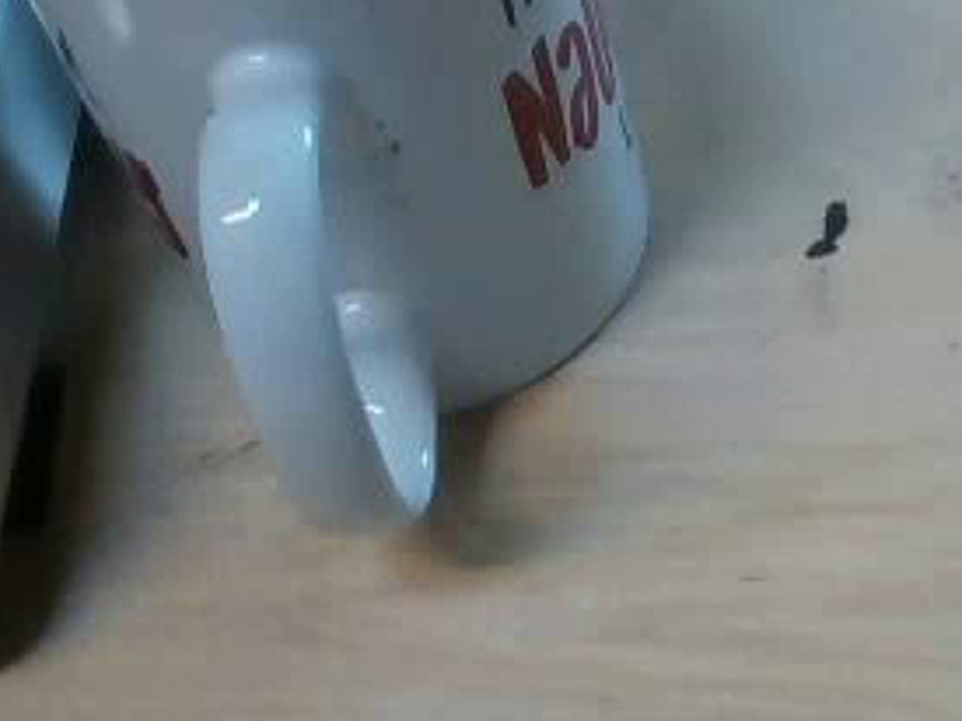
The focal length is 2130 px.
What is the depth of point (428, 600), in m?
0.338
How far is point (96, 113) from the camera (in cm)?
31.8
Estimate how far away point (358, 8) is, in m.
0.284
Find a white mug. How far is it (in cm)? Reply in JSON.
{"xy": [344, 26], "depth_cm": 28.5}
